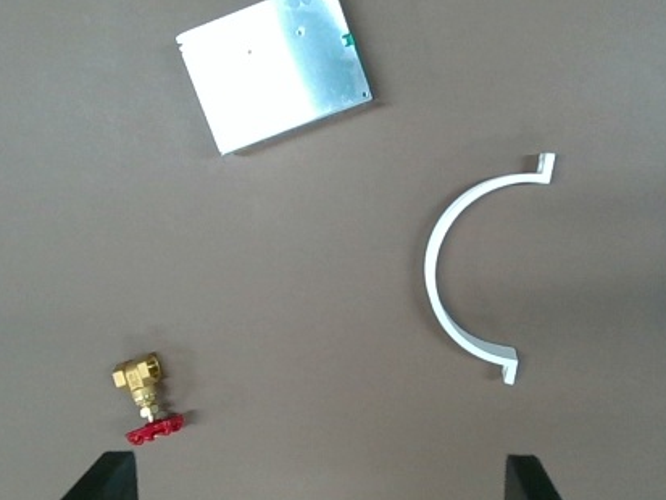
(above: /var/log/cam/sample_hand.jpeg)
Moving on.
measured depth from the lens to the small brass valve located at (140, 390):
56.2 cm
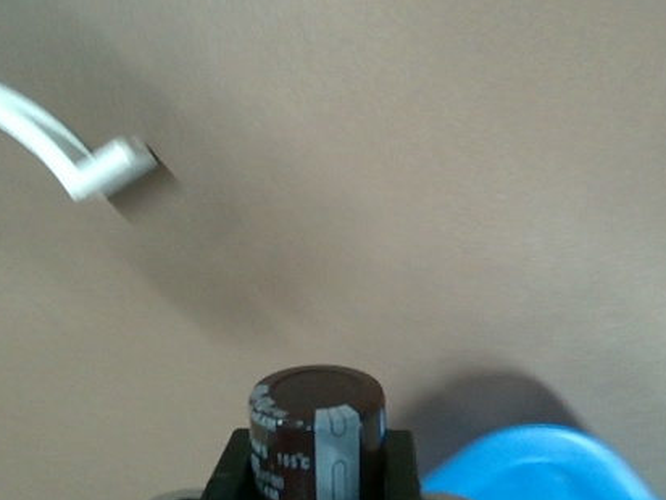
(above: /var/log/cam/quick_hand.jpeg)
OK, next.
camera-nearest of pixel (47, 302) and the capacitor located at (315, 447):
the capacitor located at (315, 447)
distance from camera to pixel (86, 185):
20.7 cm
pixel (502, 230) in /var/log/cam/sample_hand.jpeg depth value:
53.6 cm
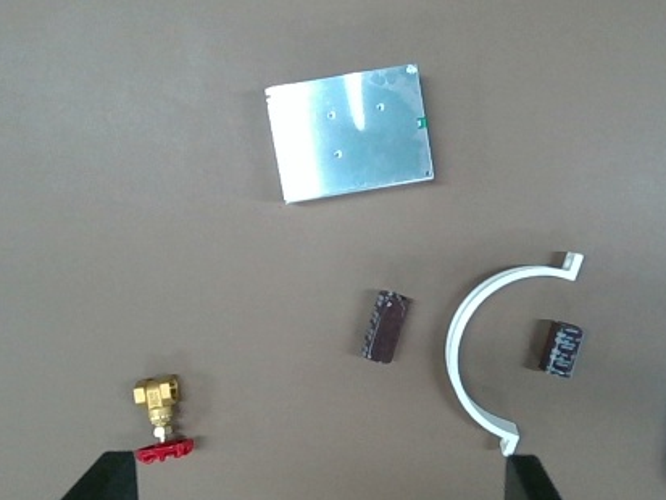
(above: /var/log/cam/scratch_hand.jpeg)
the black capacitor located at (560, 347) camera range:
55.7 cm
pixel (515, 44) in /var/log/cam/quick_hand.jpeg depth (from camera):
21.5 cm
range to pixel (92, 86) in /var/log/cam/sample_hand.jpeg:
54.3 cm
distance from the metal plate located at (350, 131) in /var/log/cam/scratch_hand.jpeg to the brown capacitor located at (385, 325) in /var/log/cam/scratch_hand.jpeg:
17.5 cm
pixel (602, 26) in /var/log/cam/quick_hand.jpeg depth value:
21.2 cm
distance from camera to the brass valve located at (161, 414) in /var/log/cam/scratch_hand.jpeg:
57.9 cm
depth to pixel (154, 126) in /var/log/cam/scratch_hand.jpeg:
57.3 cm
